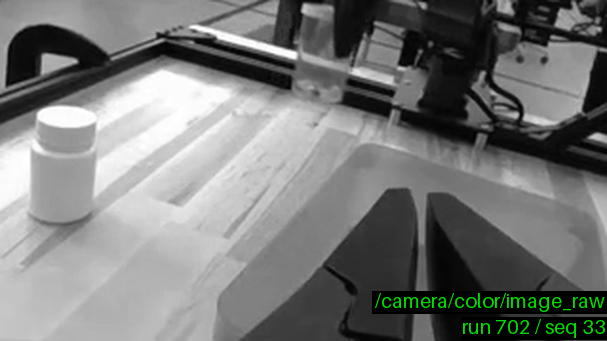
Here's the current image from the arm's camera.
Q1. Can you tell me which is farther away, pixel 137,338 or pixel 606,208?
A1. That would be pixel 606,208.

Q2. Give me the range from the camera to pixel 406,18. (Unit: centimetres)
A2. Roughly 69.5 cm from the viewpoint.

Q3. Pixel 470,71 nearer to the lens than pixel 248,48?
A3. Yes.

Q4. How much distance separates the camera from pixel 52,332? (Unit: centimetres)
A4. Looks like 34.6 cm.

